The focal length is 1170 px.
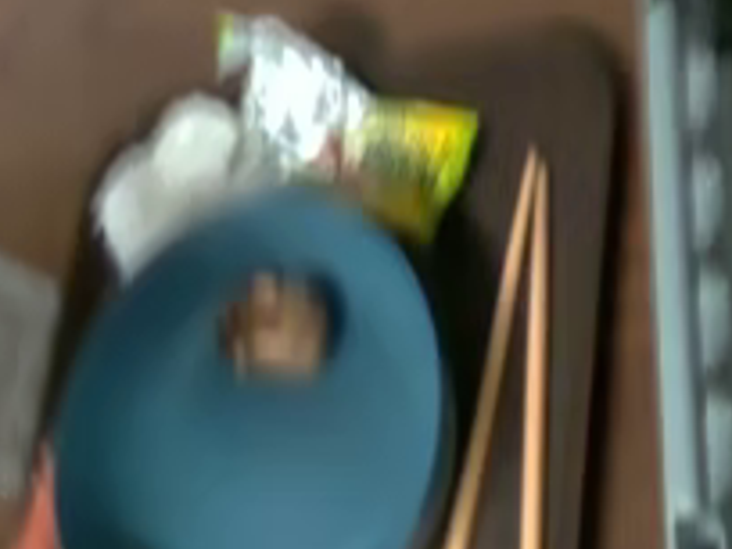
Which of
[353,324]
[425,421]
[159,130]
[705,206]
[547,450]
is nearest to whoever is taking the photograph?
[705,206]

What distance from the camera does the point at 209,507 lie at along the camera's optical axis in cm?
52.1

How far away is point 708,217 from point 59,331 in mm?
373

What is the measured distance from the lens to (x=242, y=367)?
20.80 inches

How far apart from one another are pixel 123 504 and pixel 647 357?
0.245 metres

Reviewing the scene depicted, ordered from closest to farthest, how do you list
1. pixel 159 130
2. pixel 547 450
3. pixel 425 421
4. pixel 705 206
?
1. pixel 705 206
2. pixel 547 450
3. pixel 425 421
4. pixel 159 130

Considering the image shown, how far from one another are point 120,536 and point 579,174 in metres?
0.255

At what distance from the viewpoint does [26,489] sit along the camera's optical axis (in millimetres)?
597

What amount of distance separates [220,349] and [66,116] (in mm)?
222

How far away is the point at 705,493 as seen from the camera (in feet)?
1.032

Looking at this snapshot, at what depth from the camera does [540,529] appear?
429mm

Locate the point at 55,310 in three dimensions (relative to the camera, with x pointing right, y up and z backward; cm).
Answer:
(-16.4, -1.9, -61.3)

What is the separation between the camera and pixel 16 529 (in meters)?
0.594

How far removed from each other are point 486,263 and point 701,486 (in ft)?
0.605

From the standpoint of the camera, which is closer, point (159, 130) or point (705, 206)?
point (705, 206)

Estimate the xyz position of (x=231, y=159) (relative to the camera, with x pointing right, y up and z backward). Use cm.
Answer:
(-6.5, 5.5, -56.0)

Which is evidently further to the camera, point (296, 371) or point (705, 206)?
point (296, 371)

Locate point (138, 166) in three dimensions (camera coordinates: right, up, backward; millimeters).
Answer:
(-116, 54, -593)

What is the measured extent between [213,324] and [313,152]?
9.2 cm

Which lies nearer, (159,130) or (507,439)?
(507,439)

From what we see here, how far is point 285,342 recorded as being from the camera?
0.496 m

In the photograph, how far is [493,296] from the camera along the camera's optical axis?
1.560 ft

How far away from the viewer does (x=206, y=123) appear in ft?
1.892
